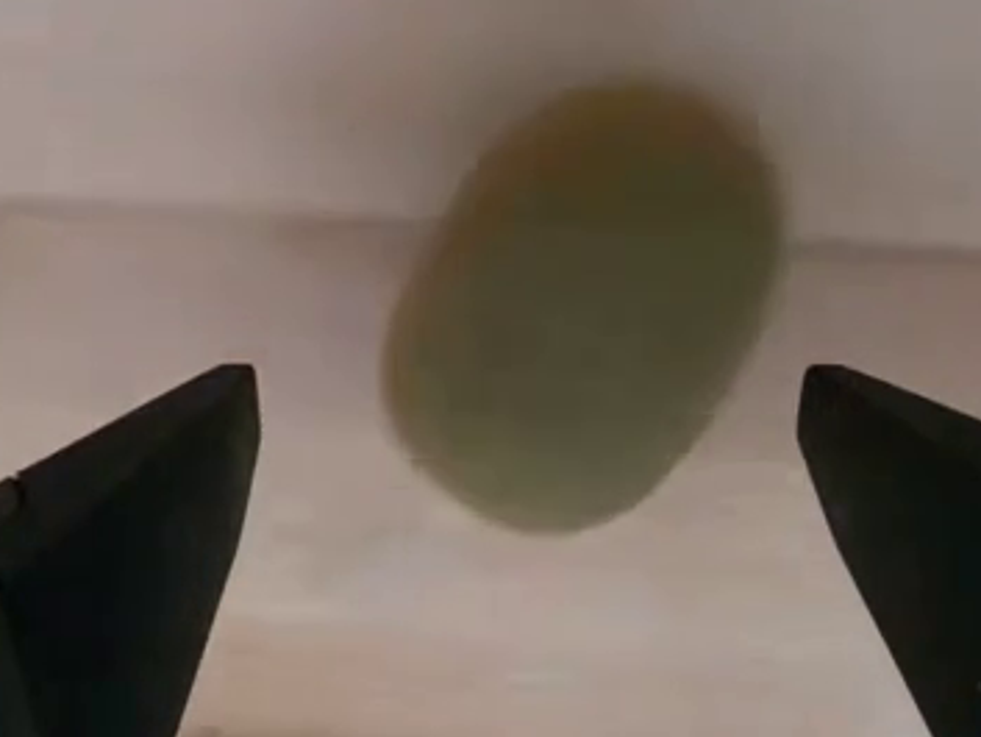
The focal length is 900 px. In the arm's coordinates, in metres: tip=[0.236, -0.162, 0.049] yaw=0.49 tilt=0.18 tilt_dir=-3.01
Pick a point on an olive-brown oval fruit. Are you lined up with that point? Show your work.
Olive-brown oval fruit: at (587, 293)
Where the gripper would land: (567, 267)
Offset right in the image ≈ 0.004 m
Offset up in the image ≈ -0.005 m
Image right, in the arm's axes = (cos(yaw), sin(yaw)) = (cos(0.49), sin(0.49)) = (0.882, 0.471)
Image up, in the arm's axes = (-sin(yaw), cos(yaw)) = (-0.471, 0.882)
Move = offset right × image right + offset up × image up = 0.004 × (0.882, 0.471) + (-0.005) × (-0.471, 0.882) = (0.006, -0.003) m
Target = tip + move = (0.236, -0.162) + (0.006, -0.003) = (0.242, -0.165) m
Distance to move = √(0.006² + (-0.003)²) = 0.007 m
Lined up (within 0.02 m)? 0.007 < 0.02, so yes
